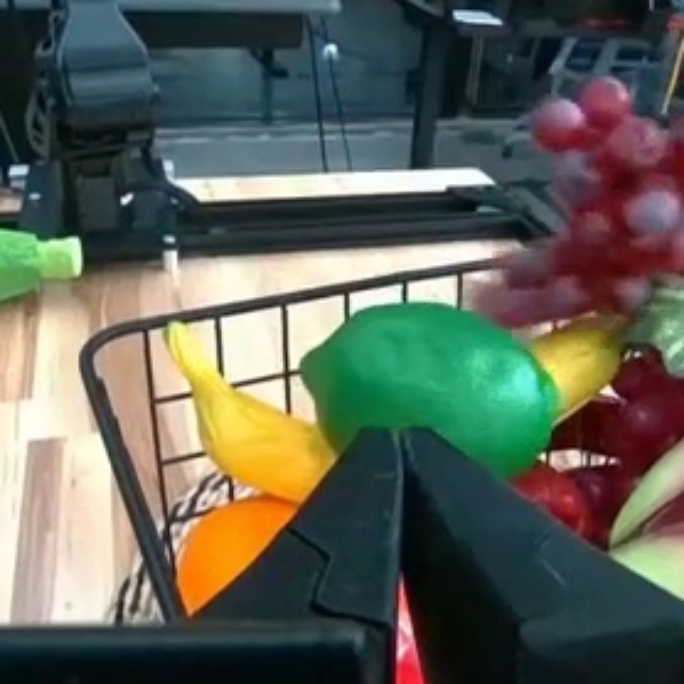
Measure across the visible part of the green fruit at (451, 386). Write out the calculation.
True size ≈ 8.6 cm
Opposite edges: (301, 362), (556, 404)
Size in the image = √((556 − 301)² + (404 − 362)²) = 258 px
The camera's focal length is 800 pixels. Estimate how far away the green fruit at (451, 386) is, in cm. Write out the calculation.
Distance from the camera = focal length × true size ÷ size in the image = 800 × 8.6 ÷ 258 = 26.7 cm
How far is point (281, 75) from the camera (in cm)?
346.4
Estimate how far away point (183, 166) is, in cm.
307.9
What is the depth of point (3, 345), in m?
0.51
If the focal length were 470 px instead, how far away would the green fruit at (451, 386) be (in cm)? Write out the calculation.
Distance from the camera = focal length × true size ÷ size in the image = 470 × 8.6 ÷ 258 = 15.7 cm
